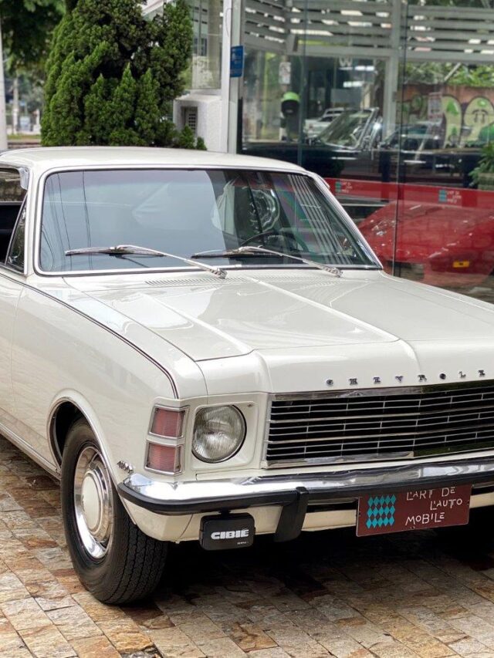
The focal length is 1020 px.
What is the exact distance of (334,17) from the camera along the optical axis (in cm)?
1186

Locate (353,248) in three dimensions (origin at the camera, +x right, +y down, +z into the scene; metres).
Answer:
(0.57, -0.44, 5.52)

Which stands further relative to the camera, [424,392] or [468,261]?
[468,261]

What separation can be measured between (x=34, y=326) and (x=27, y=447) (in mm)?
671

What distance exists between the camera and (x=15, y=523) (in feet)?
16.1

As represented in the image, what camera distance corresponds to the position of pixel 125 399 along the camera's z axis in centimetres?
369

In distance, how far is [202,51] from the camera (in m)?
13.5

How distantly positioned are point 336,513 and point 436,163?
7356 millimetres

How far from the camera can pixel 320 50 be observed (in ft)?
39.0

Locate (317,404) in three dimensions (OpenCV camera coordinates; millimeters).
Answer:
(257, 275, 3701)

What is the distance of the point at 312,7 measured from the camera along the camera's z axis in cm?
1203

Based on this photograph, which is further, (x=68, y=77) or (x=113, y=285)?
(x=68, y=77)

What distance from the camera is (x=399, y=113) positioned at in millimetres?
10914

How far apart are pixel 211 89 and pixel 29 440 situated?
9186 millimetres

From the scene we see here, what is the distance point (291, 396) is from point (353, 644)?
0.97m

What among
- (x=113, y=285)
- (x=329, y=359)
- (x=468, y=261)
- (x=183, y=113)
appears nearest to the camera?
(x=329, y=359)

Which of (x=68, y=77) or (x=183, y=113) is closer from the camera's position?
(x=68, y=77)

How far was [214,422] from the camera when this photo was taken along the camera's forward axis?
3617 mm

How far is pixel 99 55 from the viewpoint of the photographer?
11.0 m

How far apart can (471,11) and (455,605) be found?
778 centimetres

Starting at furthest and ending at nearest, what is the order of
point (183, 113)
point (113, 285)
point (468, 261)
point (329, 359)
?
point (183, 113), point (468, 261), point (113, 285), point (329, 359)

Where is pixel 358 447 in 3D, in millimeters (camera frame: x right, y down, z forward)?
(418, 446, 3820)

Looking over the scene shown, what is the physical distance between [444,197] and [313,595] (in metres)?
6.97
